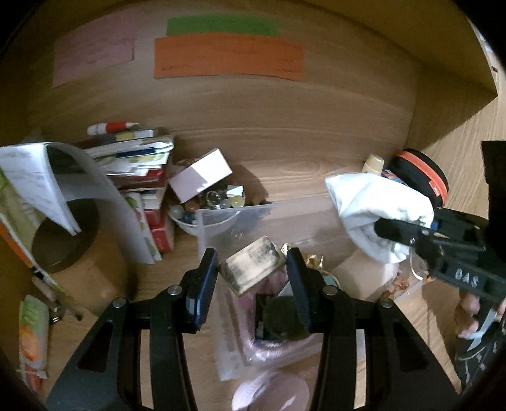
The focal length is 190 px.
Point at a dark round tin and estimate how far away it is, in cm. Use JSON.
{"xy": [280, 319], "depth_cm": 12.1}
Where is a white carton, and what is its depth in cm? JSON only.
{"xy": [201, 179], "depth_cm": 22.1}
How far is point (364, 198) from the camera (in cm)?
13.9
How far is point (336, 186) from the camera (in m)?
0.166
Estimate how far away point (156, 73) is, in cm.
18.9
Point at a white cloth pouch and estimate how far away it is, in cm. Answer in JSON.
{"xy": [376, 205], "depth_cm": 13.2}
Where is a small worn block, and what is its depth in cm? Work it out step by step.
Position in the image: (251, 267)
Edge pixels: (227, 282), (277, 247)
Size in pixels = √((277 - 227)² + (282 - 247)²) = 61 px
Physical size ≈ 3.8 cm
Depth = focal length · physical size / size in pixels = 190 · 3.8 / 61 = 11.8 cm
